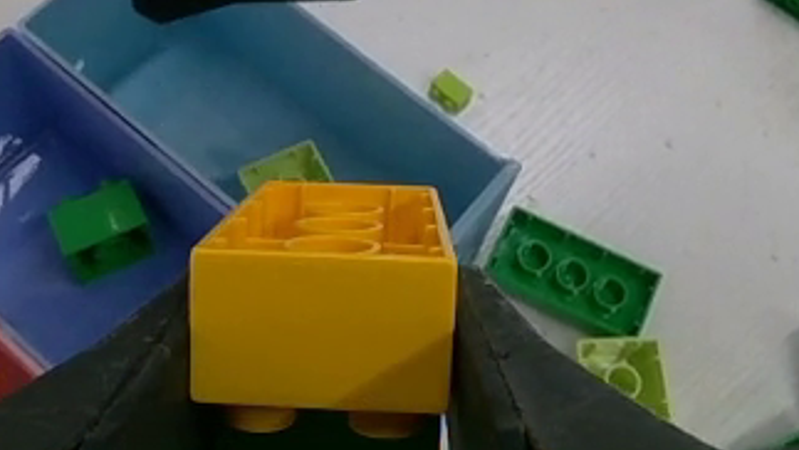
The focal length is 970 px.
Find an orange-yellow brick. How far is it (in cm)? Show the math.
Position in the image: (322, 288)
Opposite edges: (190, 291), (454, 301)
Size in the image = sqrt((454 - 190)^2 + (301 - 291)^2) = 264 px
Real size: about 3.1 cm
Distance from the camera = focal length * real size / size in the image = 970 * 3.1 / 264 = 11.4 cm
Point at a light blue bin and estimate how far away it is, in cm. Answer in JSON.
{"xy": [228, 85], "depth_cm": 40.9}
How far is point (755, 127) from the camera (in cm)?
42.2
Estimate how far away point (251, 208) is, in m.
0.137
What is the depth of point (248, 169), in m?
0.368
